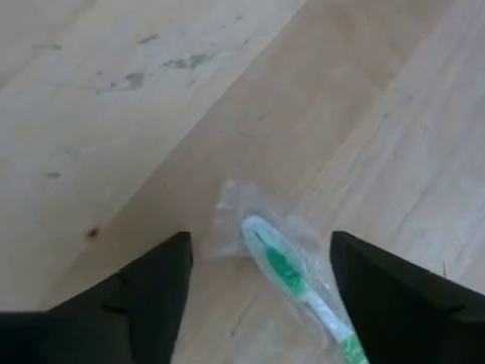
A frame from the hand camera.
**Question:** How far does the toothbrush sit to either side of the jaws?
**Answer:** 0.3 cm right

